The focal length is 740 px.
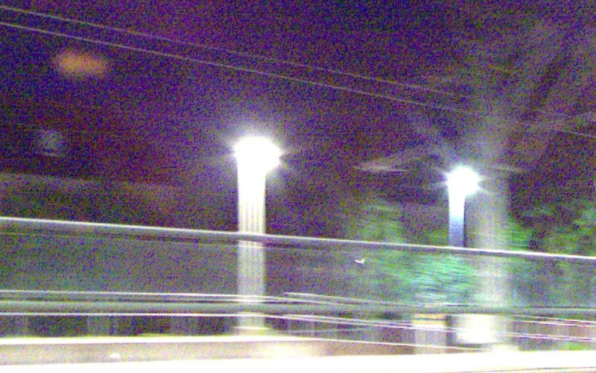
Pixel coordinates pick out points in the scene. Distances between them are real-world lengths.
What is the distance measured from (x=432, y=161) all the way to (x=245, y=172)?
71.3ft

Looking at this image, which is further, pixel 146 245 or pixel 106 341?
pixel 146 245

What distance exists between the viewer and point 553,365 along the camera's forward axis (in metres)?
5.65

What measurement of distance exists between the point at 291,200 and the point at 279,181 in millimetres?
4862

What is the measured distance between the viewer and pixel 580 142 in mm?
26910

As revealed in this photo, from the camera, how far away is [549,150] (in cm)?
2748

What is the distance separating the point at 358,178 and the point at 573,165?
7808mm

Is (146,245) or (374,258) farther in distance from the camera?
(374,258)

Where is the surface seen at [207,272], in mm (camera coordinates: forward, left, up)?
(21010, 2602, -2356)

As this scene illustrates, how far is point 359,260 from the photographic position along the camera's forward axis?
25777 millimetres

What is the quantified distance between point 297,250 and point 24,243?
1362cm

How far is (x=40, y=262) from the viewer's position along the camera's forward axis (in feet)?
66.0

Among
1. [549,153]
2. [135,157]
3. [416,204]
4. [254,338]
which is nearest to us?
[254,338]

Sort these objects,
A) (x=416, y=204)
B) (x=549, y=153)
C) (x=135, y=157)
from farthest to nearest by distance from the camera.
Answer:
(x=416, y=204), (x=135, y=157), (x=549, y=153)

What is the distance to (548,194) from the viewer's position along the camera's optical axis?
2902cm

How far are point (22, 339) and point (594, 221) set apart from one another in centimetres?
2304

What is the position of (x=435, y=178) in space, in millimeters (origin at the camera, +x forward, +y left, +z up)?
(37637, -6952, 326)

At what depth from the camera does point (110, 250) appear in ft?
65.2

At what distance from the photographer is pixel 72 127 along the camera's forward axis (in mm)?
30541

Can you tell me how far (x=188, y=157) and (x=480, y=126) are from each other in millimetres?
12000

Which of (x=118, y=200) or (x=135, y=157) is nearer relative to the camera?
(x=118, y=200)

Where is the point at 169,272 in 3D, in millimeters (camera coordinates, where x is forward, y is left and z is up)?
(20730, 3638, -2345)

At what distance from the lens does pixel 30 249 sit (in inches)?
810
